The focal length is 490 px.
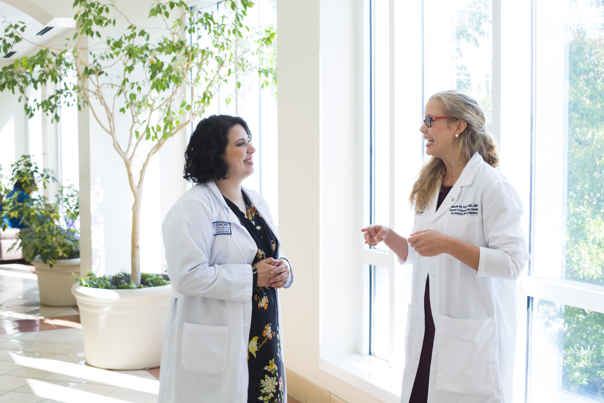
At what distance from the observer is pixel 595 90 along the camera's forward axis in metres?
1.86

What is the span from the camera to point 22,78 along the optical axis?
3.90m

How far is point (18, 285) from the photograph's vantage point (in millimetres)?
7059

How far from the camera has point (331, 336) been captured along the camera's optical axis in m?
3.02

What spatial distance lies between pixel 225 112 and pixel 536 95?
352 centimetres

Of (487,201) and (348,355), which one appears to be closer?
(487,201)

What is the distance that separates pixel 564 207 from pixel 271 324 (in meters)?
1.29

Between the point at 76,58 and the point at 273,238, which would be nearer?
the point at 273,238

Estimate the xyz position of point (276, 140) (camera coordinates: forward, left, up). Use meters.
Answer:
(4.17, 0.22, 0.52)

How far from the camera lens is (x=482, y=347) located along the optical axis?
1.67m

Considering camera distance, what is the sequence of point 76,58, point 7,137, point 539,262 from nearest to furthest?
1. point 539,262
2. point 76,58
3. point 7,137

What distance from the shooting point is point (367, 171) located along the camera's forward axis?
3.03 m

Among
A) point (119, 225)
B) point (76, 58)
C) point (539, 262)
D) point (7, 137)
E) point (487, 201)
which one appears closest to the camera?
point (487, 201)

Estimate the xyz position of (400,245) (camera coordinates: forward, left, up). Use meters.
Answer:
(2.03, -0.41, -0.18)

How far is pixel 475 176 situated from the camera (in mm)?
1744

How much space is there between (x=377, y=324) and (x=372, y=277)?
286mm

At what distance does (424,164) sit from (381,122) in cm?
99

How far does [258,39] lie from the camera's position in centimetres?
413

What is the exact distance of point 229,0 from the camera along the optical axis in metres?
4.15

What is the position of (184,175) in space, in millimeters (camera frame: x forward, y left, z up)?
(2084, 502, 113)

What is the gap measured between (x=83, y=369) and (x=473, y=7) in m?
3.73

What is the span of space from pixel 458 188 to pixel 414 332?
0.57 m
